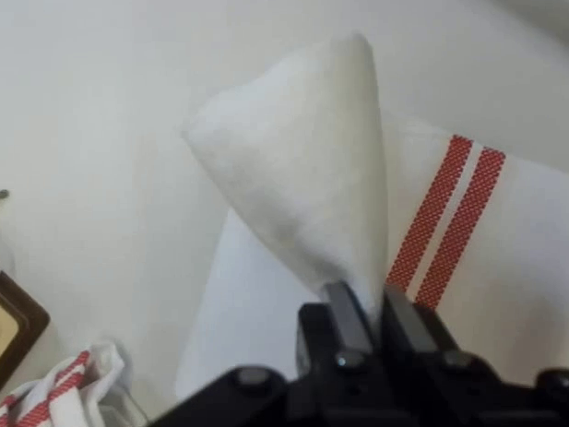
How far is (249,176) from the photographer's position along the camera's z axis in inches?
7.17

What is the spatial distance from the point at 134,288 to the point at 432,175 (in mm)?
154

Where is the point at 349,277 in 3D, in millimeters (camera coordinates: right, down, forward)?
(16, 16, 169)

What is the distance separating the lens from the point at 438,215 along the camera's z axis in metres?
0.300

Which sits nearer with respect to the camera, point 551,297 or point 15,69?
point 551,297

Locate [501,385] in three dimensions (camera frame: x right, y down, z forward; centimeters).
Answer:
(3.9, 3.2, 12.5)

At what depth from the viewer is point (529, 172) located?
0.979ft

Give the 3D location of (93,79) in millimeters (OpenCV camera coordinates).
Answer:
(-96, -67, 339)

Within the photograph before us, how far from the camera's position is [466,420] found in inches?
4.24

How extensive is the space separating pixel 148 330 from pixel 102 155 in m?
0.091

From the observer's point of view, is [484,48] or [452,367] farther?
[484,48]

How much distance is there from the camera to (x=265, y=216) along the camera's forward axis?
0.182 metres

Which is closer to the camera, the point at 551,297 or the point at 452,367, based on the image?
the point at 452,367

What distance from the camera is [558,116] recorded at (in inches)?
11.81

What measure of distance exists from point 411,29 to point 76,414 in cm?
22.4

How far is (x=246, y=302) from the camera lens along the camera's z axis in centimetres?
31.2

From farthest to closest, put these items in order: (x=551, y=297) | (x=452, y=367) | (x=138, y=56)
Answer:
(x=138, y=56)
(x=551, y=297)
(x=452, y=367)

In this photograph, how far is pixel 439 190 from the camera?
300 millimetres

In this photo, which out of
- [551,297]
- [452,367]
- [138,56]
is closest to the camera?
[452,367]

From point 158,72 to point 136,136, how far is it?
0.109ft

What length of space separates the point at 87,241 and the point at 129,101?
0.073 meters

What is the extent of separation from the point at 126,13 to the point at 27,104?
2.76 inches

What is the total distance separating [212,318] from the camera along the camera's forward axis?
1.052ft
